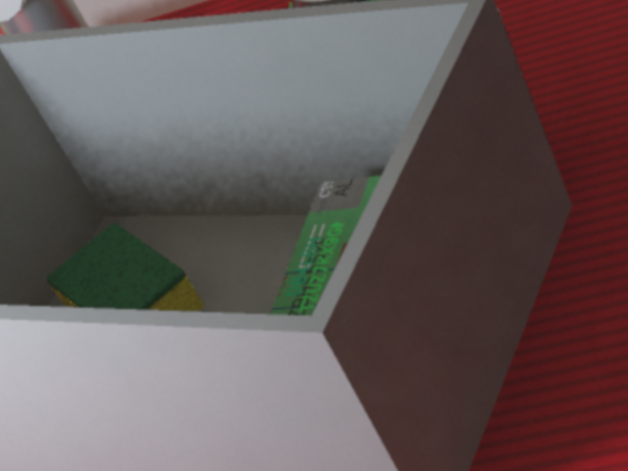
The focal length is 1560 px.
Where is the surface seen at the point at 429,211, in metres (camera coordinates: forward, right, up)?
(0.822, 0.060, 0.013)

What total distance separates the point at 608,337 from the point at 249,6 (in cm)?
54.7

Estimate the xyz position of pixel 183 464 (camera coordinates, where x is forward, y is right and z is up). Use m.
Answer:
(0.875, -0.073, -0.128)

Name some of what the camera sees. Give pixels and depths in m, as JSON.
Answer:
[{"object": "sponge", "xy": [122, 276], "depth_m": 1.048}]

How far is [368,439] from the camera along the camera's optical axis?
30.80 inches

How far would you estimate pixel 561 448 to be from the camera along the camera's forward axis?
2.787 ft

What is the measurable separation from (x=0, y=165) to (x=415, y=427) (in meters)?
0.407

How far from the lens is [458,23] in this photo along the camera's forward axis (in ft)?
2.866

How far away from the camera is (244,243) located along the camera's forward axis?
3.556 feet

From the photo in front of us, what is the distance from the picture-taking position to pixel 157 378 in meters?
0.817

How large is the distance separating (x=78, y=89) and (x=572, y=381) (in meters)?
0.407

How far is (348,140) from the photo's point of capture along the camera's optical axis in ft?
3.308

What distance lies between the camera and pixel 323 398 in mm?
770

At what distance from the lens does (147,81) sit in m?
1.041
